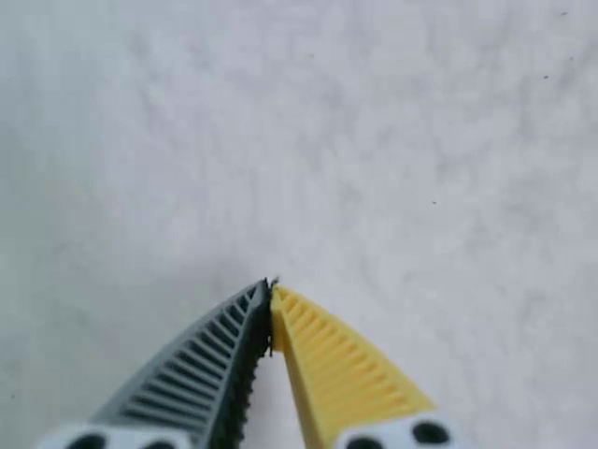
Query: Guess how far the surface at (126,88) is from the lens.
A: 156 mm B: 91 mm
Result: A
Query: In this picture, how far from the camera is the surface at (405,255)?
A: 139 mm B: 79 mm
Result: A
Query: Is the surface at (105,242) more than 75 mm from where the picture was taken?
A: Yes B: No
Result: A
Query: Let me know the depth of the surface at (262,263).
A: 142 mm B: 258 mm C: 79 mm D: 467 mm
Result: A
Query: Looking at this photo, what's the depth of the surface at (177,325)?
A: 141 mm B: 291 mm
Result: A
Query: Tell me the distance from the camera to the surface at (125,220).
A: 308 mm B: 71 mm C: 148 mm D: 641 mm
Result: C
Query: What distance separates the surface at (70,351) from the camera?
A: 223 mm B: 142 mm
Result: B
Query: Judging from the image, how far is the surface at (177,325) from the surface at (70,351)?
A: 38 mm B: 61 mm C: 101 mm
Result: A
